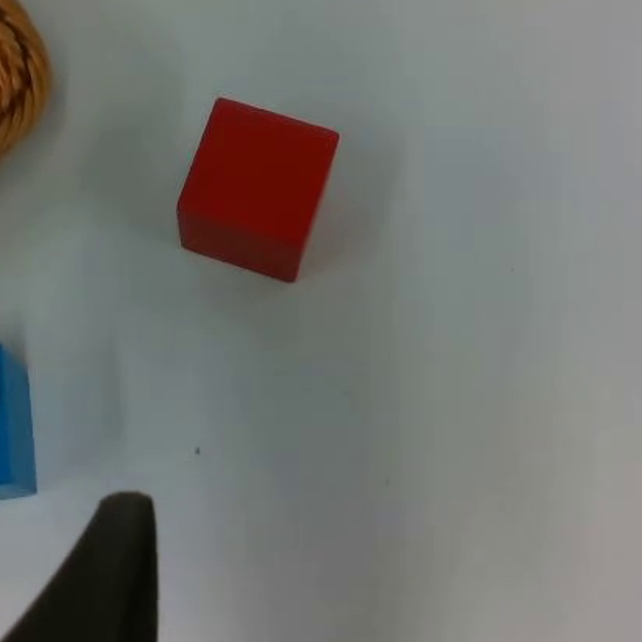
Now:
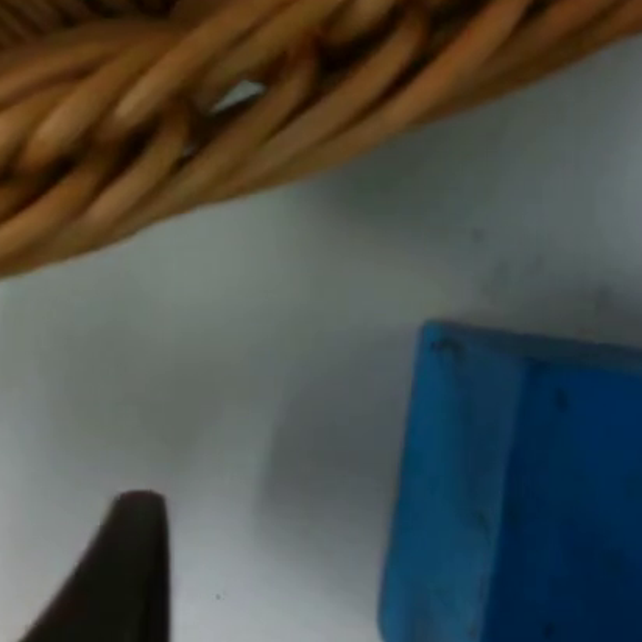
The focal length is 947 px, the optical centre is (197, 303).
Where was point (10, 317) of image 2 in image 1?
out of view
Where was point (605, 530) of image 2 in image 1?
out of view
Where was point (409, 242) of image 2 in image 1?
out of view
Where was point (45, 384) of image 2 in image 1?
out of view
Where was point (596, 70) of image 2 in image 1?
out of view
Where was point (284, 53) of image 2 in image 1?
out of view
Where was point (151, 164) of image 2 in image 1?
out of view
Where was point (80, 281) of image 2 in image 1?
out of view
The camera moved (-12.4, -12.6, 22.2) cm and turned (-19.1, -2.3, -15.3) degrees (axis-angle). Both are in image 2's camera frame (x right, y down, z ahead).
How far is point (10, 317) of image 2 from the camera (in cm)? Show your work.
Match in image 1: out of view, so can't triangulate
Depth by eye ≈ 15.1 cm
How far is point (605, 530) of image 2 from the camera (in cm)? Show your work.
Match in image 1: out of view, so can't triangulate
Depth by eye ≈ 9.9 cm
